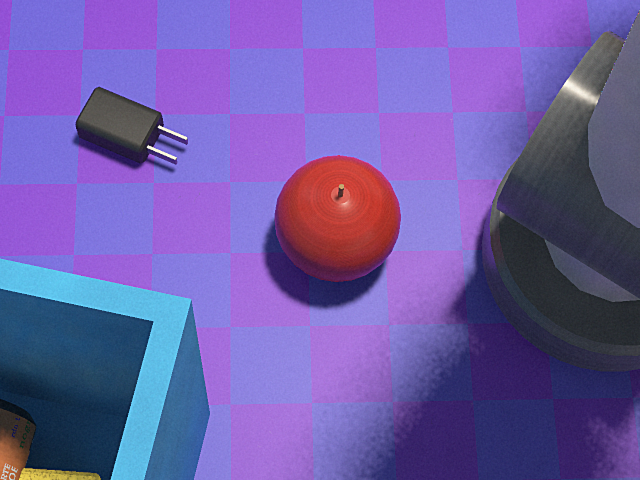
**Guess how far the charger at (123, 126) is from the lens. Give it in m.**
0.70

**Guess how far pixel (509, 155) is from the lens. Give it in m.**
0.72

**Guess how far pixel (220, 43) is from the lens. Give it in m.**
0.74

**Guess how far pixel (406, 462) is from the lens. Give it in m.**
0.66

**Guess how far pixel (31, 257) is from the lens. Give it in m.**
0.69

